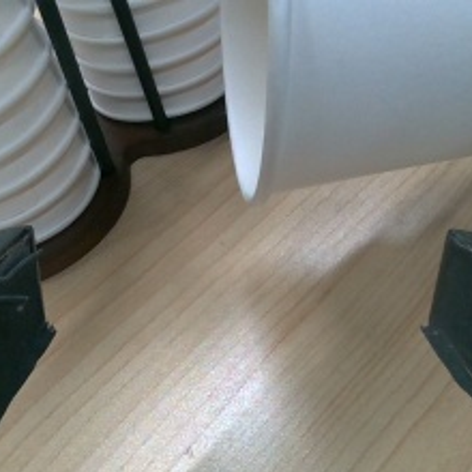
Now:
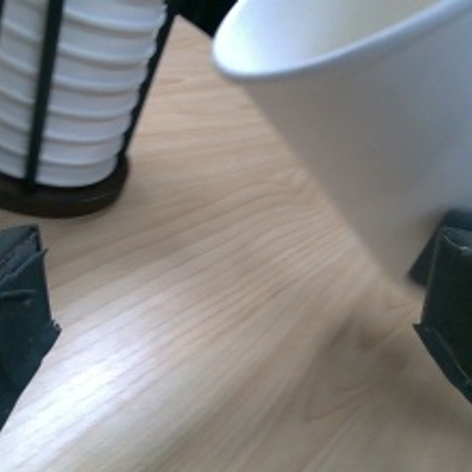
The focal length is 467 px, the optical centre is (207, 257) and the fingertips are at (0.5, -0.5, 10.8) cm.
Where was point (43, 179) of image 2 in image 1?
[173, 110]
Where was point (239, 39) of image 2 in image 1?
out of view
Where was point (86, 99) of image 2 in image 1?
[172, 8]
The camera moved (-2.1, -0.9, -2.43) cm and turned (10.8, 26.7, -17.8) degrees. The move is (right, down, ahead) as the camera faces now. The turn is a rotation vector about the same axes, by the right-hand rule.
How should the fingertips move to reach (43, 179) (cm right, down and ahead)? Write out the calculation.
Same point in image 1: (173, 110)
Lens distortion: small
Without the rotation = (173, 110) rotated by (-10.8, -26.7, 17.8) degrees = (-20, 150)
Shift in x = -20 − 43 = -63 px
Pixels from centre = -20 − 207 = -227 px
Depth = (focal length × move right − pixels from centre × move ahead) ÷ shift = (467 × (-2.1) − (-227) × (-2.43)) ÷ (-63) = (-980.7 − 551.61) ÷ (-63) = -1532.31 ÷ (-63) = 24.3 cm
Right of the camera = (x − centre x) × depth ÷ focal length = (43 − 207) × 24.3 ÷ 467 = -8.5 cm
Down from the camera = (y − centre y) × depth ÷ focal length = (179 − 257) × 24.3 ÷ 467 = -4.1 cm
From the fingertips = (right, down, depth) − fingertips = (-8.5, -4.1, 24.3) − (0.5, -0.5, 10.8) = (-9.0, -3.6, 13.5) cm
Between the fingers? no
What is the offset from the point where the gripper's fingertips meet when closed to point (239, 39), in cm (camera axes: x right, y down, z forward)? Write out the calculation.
Same point in image 1: out of view, so can't triangulate
Depth by eye ≈ 13.0 cm
Right of the camera = (x − centre x) × depth ÷ focal length = (239 − 207) × 13.0 ÷ 467 = 0.9 cm
Down from the camera = (y − centre y) × depth ÷ focal length = (39 − 257) × 13.0 ÷ 467 = -6.1 cm
From the fingertips = (right, down, depth) − fingertips = (0.9, -6.1, 13.0) − (0.5, -0.5, 10.8) = (0.4, -5.6, 2.2) cm
Between the fingers? no
